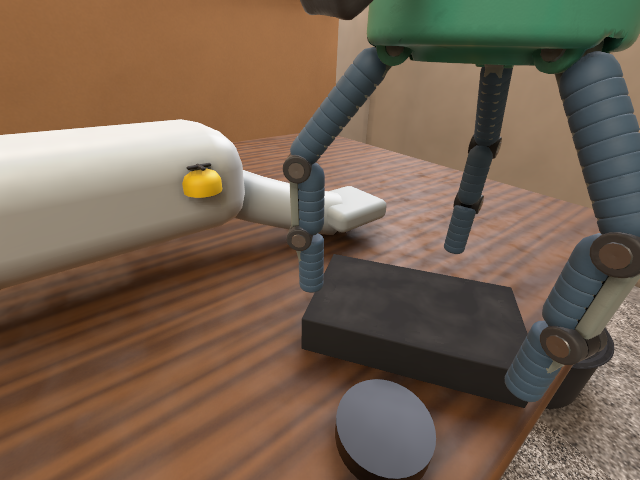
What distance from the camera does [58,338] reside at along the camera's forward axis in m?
0.350

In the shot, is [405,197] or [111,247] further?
[405,197]

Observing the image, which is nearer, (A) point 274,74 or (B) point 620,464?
(B) point 620,464

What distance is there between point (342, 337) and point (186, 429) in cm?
15.8

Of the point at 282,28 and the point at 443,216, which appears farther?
the point at 282,28

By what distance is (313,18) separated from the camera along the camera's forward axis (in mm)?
1693

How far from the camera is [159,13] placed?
1.276m

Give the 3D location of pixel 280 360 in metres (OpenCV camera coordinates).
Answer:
(-0.041, 0.126, 0.334)

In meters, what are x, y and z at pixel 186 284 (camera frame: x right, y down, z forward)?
(-0.183, 0.061, 0.437)

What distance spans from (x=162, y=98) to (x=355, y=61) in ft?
5.065

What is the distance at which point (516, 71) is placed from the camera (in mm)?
1788

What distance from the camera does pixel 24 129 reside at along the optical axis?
1166 millimetres

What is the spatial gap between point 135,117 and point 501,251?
1.478 m

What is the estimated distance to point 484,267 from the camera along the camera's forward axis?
0.495 m

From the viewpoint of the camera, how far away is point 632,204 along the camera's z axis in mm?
96

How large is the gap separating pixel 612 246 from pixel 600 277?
13 millimetres

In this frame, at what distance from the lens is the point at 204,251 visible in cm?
51.0

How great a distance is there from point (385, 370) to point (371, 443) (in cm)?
8.7

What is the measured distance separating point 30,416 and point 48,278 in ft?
0.745

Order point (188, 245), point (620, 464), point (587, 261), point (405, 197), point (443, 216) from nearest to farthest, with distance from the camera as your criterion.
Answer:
point (587, 261) → point (188, 245) → point (443, 216) → point (405, 197) → point (620, 464)

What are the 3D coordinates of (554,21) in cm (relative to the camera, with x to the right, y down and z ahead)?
(6.7, -6.3, 9.2)

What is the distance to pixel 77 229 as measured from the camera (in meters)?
0.312

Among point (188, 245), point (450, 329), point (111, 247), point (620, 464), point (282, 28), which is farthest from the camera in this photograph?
point (282, 28)
